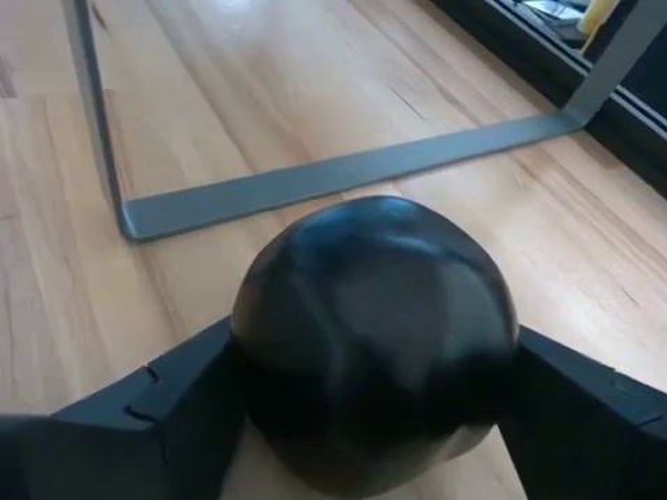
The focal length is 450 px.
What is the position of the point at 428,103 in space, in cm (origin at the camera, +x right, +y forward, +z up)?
(4.3, 20.6, 6.7)

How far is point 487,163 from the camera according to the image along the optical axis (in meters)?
0.189

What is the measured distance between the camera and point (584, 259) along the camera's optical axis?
16.6 centimetres

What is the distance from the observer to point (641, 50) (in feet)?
0.662

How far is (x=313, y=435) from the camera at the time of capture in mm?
79

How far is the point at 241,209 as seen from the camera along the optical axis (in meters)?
0.136

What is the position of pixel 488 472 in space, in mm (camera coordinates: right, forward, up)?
(37, 106, -53)

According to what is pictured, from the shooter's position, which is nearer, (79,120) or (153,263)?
(153,263)

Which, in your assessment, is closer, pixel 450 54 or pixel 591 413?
pixel 591 413

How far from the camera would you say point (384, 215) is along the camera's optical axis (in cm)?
8.4

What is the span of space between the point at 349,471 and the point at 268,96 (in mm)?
142

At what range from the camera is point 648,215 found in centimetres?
19.7

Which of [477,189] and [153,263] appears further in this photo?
[477,189]

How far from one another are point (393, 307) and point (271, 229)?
0.068m

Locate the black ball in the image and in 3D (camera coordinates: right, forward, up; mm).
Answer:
[375, 340], at (7, 75, -15)

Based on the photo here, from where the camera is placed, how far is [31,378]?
0.093m

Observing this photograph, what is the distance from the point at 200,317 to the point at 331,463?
0.050 metres
